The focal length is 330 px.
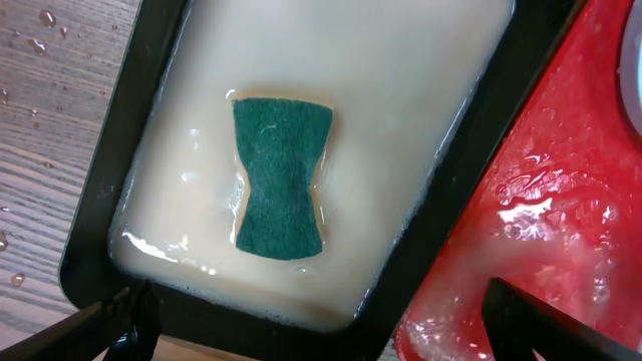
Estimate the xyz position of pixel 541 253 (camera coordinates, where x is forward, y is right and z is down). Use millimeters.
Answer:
(242, 164, 54)

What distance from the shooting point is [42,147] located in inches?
7.24

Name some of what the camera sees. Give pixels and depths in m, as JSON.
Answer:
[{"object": "wet cream tray", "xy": [421, 81], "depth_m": 0.197}, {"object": "green sponge", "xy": [283, 177], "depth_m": 0.183}]

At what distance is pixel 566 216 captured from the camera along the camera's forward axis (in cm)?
23.7

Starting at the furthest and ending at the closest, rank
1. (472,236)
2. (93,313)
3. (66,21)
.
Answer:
(472,236) > (66,21) > (93,313)

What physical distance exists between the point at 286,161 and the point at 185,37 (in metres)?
0.086

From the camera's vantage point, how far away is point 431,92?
0.199 m

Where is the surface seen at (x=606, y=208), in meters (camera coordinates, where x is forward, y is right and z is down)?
(0.241, 0.213, 0.020)

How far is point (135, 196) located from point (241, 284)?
0.085 metres

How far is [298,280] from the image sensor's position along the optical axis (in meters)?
0.217

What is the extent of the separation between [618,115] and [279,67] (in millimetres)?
232

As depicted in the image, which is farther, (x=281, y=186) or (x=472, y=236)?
(x=472, y=236)

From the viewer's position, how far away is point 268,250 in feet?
0.657

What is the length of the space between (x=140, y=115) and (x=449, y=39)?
182 millimetres

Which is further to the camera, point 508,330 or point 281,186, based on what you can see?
point 281,186

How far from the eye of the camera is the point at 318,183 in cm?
20.4

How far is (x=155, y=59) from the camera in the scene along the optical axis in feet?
0.550

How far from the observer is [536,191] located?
22.9 centimetres
